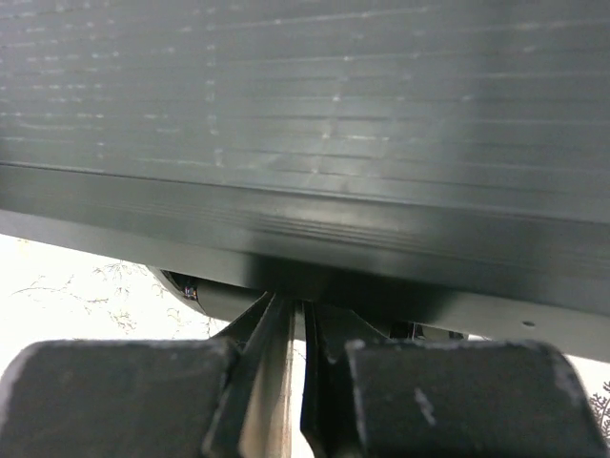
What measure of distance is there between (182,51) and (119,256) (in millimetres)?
46

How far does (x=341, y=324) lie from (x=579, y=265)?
52mm

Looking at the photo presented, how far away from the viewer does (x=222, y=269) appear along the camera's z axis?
0.068 meters

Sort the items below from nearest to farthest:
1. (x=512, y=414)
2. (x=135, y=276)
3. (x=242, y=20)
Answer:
(x=512, y=414)
(x=242, y=20)
(x=135, y=276)

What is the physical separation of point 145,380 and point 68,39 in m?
0.064

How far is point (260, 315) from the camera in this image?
0.091 m

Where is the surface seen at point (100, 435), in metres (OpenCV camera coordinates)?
(-0.016, 0.016, 0.029)

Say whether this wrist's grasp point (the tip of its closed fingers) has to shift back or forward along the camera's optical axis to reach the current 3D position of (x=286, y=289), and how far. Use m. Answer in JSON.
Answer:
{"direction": "back", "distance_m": 0.084}

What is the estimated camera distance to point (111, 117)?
0.213 feet

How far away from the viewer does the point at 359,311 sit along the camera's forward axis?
0.205 ft

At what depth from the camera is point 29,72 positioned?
71 millimetres

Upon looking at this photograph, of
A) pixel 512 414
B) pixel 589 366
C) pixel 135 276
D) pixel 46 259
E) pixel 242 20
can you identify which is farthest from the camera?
pixel 46 259

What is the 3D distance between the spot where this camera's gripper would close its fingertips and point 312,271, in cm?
9.3

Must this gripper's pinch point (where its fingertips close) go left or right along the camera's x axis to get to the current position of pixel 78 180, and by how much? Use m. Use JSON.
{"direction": "left", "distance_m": 0.041}

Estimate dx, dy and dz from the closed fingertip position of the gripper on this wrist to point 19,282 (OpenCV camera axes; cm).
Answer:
(-19.9, 2.0, 11.2)

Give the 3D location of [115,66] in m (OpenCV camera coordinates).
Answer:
(-0.032, -0.028, 0.062)

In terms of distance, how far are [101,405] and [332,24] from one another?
49 millimetres

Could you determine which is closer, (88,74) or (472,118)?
(472,118)

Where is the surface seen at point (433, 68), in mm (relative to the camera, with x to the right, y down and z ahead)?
(15, -19, 44)

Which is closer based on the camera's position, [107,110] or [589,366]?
[107,110]

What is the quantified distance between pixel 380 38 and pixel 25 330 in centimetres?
32.6

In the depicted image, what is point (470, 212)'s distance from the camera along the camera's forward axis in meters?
0.046

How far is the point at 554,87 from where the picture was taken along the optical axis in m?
0.040

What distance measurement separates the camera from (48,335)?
0.262 metres

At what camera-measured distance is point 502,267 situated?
45mm

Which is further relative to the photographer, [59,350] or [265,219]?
[265,219]
